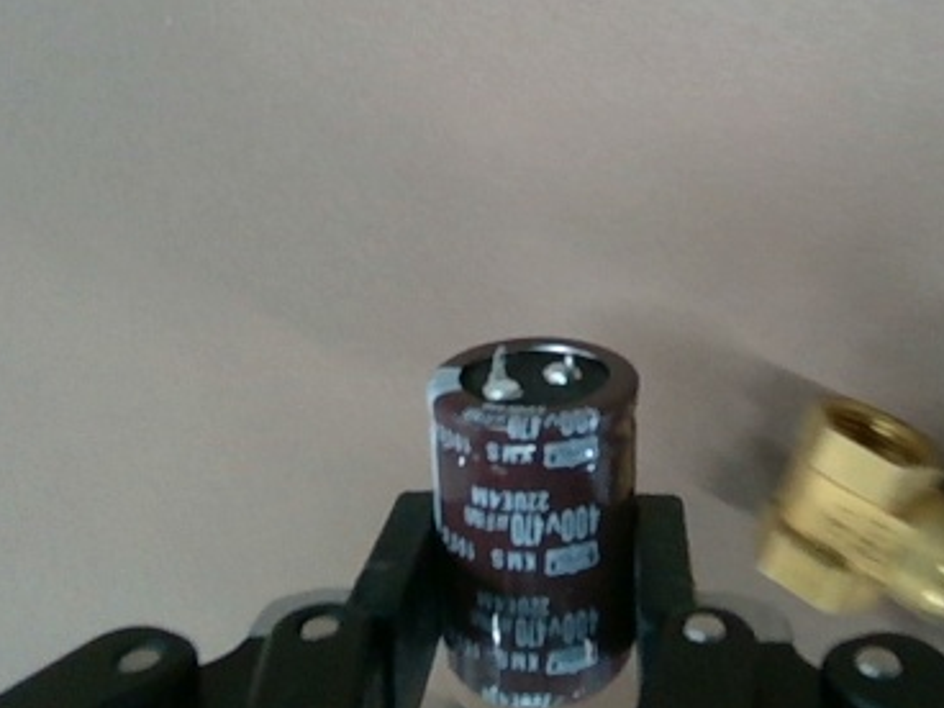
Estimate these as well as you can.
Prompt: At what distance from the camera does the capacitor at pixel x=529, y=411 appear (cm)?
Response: Roughly 13.7cm

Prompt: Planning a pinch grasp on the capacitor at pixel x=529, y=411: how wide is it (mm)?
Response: Roughly 29mm

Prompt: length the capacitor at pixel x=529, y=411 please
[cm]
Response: Roughly 5.4cm

